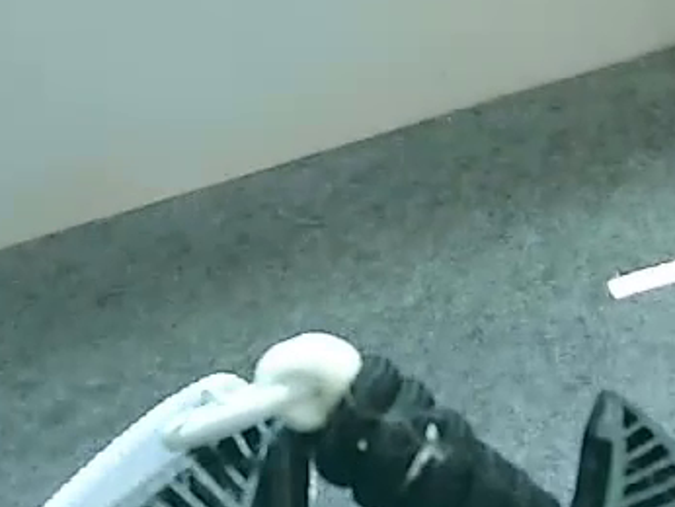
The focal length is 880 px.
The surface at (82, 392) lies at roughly 0.423 m from the camera.
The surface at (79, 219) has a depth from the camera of 0.523 m.
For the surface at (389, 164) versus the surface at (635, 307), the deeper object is the surface at (389, 164).
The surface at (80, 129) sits 0.484 m from the camera.
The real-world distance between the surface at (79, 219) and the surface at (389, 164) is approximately 0.185 m.
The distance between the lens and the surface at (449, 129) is 0.498 m.
